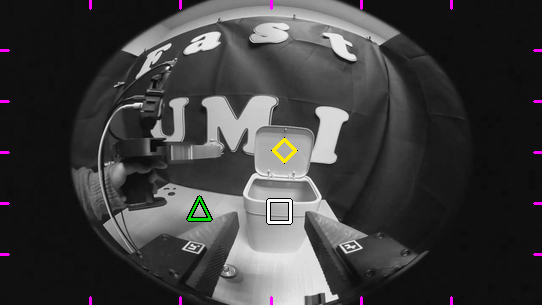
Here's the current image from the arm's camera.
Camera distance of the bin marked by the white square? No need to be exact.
around 29cm

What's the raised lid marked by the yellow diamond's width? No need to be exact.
around 19cm

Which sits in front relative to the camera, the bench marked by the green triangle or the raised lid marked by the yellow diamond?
the raised lid

